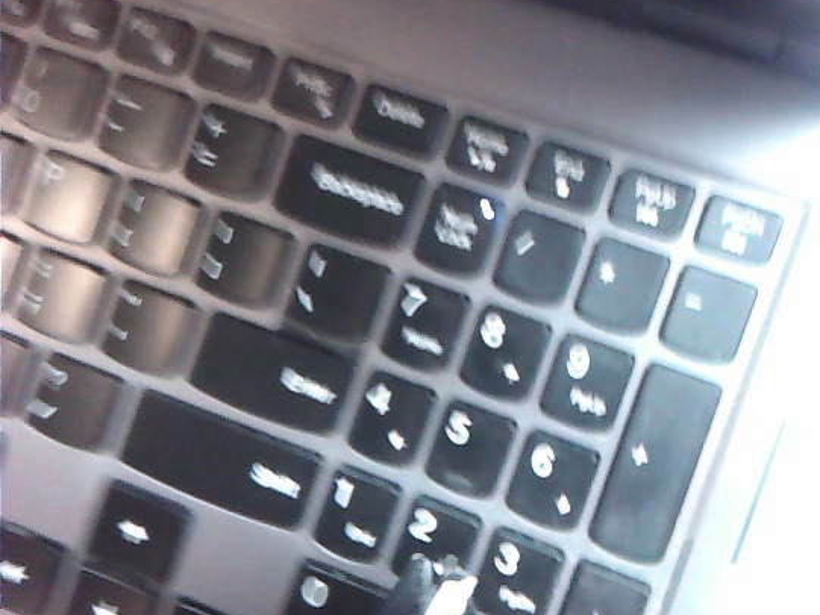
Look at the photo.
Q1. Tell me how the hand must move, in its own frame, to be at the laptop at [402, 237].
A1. left: 9 millimeters, up: 24 millimeters, forward: 51 millimeters

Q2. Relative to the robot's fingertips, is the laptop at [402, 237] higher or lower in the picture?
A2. higher

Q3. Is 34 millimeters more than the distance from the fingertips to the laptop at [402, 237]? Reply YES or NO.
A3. NO

